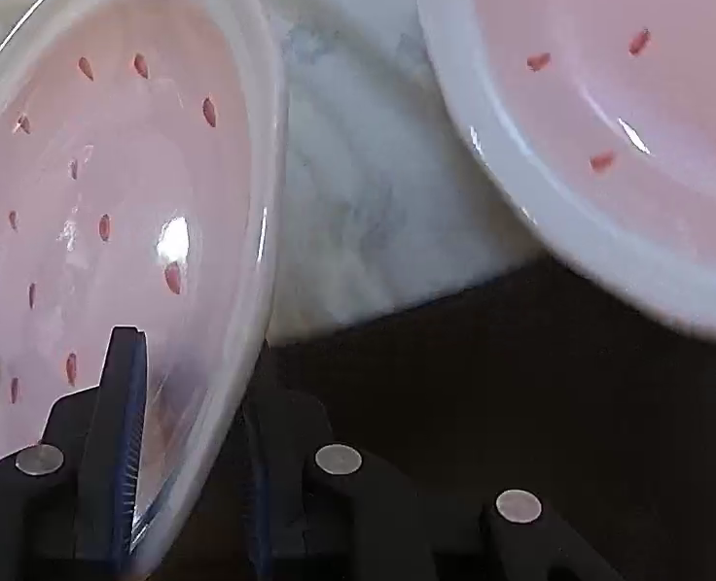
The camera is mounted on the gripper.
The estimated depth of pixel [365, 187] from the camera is 19.4 centimetres.
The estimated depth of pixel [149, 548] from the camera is 8.1 centimetres.
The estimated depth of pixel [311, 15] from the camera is 20.8 centimetres.
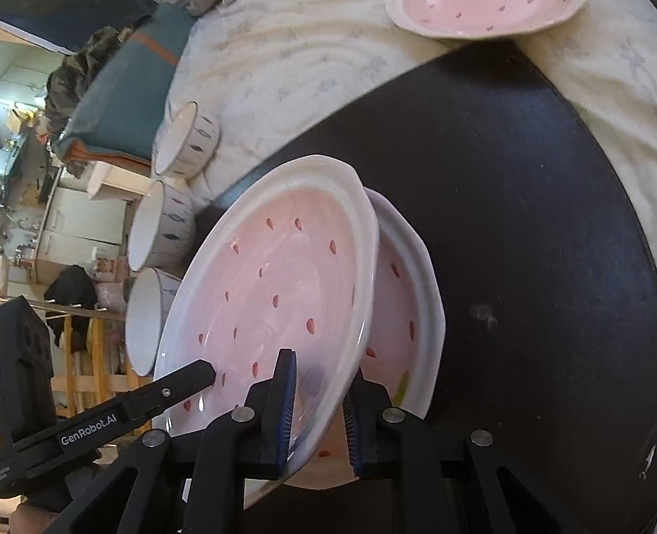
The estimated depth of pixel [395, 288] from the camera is 11.9 centimetres.
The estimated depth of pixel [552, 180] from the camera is 12.4 centimetres.
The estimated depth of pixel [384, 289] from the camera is 12.0 centimetres.
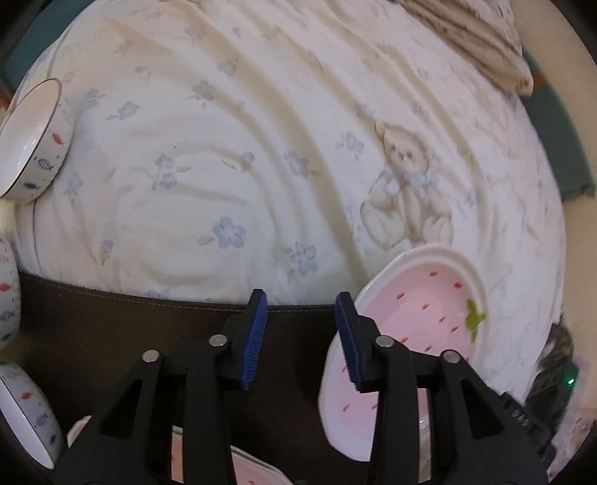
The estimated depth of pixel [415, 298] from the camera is 16.7 centimetres.
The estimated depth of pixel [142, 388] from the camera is 4.8 centimetres.
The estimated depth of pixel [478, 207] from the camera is 20.6 centimetres.
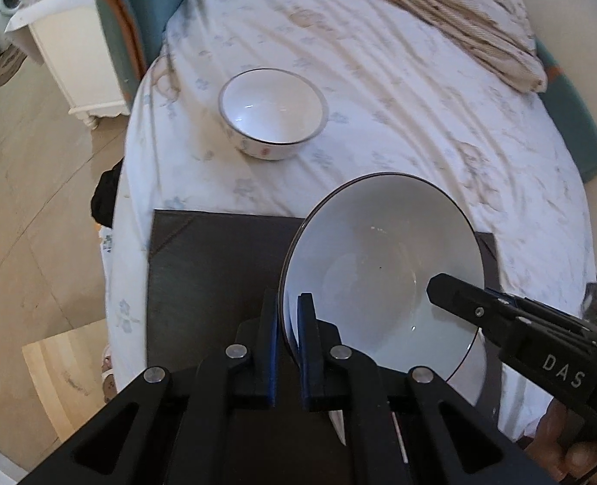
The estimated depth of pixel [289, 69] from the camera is 32.7 centimetres.
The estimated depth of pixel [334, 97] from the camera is 33.8 centimetres.
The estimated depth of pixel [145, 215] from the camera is 23.4 centimetres.
